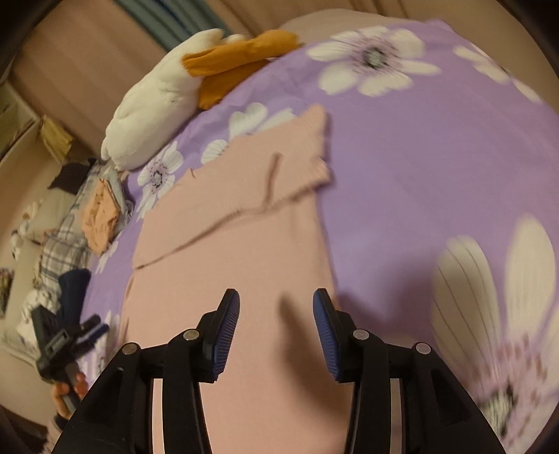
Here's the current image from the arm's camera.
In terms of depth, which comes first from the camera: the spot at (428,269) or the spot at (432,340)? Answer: spot at (432,340)
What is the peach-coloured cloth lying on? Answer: The bed
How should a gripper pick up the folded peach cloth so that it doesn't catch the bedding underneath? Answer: Pinch only a raised edge or fold of the cloth lightly, then lift it slowly.
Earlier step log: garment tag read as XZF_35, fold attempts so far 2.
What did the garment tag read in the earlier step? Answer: The garment tag read XZF_35.
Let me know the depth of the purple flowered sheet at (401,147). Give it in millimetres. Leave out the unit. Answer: 174
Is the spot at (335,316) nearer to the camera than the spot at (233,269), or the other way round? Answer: spot at (335,316)
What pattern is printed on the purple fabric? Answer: Large white flowers
